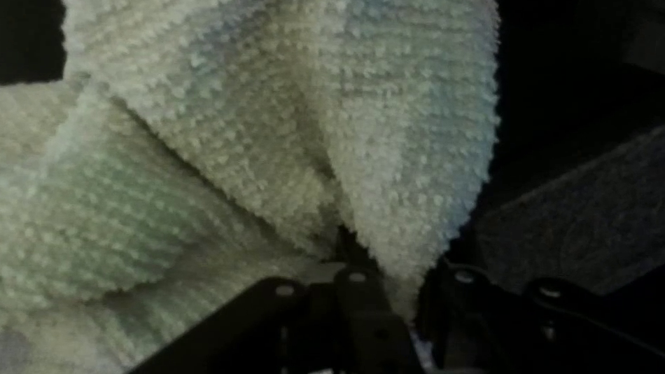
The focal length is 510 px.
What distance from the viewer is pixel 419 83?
5.25 inches

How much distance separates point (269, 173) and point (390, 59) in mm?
47

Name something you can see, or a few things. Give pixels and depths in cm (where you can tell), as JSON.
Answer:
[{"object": "felt-like block", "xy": [614, 201]}, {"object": "pale towel", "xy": [287, 89], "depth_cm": 14.2}]

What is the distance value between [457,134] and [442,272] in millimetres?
37

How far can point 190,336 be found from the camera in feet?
0.330

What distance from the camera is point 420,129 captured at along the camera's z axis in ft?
0.443

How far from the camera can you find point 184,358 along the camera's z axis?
94 millimetres

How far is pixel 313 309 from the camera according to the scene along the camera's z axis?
0.122 metres

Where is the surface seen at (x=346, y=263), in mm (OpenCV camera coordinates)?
(4, 21, 145)

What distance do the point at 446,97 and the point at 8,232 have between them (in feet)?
0.381

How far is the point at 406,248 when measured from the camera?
0.475 ft

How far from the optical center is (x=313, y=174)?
15.3cm

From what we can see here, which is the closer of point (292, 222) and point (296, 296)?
point (296, 296)

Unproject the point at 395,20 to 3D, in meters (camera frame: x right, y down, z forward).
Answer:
(0.016, -0.041, 0.129)

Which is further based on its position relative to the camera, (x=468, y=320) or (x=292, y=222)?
(x=292, y=222)

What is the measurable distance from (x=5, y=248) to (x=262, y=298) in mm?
66

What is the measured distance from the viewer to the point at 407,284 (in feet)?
0.488
